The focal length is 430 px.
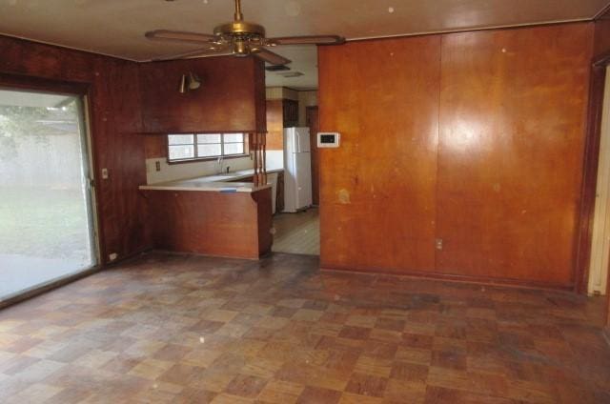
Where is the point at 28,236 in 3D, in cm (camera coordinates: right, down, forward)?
(-250, 31, 391)

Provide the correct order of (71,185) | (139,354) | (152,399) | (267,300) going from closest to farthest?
(152,399) < (139,354) < (267,300) < (71,185)

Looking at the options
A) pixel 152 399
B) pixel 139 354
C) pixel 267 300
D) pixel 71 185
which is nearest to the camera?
pixel 152 399

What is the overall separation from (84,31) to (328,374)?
3332mm

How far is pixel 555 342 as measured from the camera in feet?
9.54

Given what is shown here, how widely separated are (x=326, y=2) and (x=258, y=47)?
965mm

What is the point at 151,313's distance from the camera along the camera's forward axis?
3.48m

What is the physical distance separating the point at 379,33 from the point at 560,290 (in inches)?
110

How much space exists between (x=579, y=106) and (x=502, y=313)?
6.05 ft

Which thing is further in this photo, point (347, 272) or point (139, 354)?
point (347, 272)

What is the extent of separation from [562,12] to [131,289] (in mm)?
4285

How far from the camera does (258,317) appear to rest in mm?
3355

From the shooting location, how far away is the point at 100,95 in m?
4.55

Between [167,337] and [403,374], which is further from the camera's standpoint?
[167,337]

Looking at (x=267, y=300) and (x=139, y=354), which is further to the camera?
(x=267, y=300)

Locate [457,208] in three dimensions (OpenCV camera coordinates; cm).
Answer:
(142, 6, 401)

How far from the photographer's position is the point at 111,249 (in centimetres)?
479

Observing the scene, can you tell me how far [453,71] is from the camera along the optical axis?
385cm

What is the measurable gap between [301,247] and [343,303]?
1902mm

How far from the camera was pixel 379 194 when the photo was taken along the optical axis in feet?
13.8

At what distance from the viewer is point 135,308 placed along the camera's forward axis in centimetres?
358

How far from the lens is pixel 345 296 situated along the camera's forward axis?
3773 millimetres

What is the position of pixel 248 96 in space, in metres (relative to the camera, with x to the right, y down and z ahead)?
(-0.61, -1.13, 4.65)
